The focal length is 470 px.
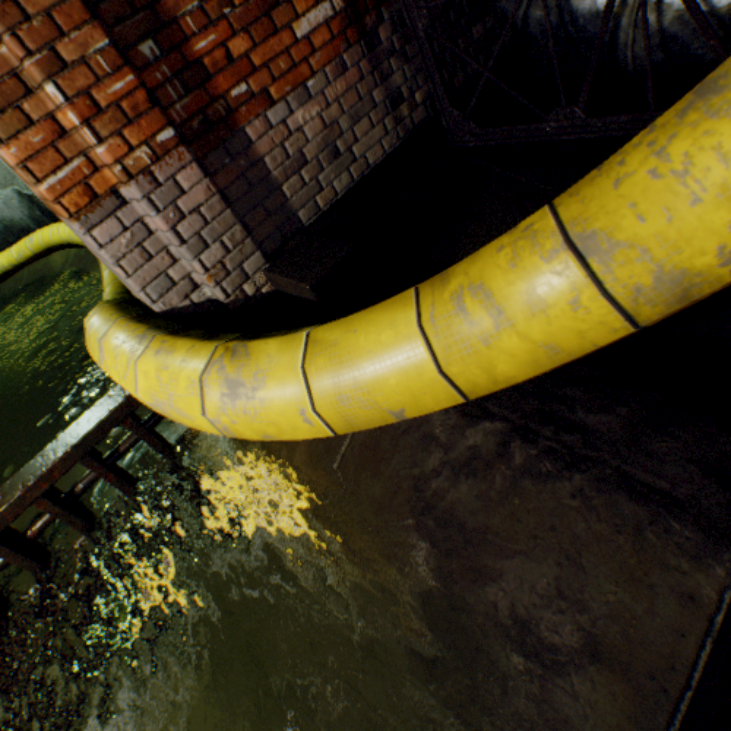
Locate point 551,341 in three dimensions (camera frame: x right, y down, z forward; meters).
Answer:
(0.47, -0.07, 1.21)

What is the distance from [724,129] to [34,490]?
321cm

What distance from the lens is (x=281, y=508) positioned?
2.43 metres

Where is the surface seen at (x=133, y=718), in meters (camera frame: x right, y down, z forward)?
(-1.06, 1.59, 2.23)

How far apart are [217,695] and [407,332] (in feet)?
6.20

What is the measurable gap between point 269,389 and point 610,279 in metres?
1.09

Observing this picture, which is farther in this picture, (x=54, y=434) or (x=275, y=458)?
(x=54, y=434)

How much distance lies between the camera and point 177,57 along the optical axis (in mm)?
2082

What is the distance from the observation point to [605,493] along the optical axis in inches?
59.1

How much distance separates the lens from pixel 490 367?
131 centimetres

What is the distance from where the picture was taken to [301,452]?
253cm

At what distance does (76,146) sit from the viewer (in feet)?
6.56

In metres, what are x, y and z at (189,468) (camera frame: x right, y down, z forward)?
(-1.12, 0.64, 3.00)

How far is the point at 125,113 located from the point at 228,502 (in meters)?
2.02

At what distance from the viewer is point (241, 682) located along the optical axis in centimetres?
216

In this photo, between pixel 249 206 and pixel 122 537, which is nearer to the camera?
pixel 249 206

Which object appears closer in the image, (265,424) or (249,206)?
(265,424)

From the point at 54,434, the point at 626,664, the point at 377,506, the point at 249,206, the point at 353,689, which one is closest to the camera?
the point at 626,664

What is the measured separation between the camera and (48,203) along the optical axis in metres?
2.29

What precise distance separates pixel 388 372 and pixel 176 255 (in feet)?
5.26

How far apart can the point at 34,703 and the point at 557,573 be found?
2740 millimetres

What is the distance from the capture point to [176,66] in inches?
82.3

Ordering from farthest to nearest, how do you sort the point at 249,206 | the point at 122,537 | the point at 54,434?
the point at 54,434, the point at 122,537, the point at 249,206
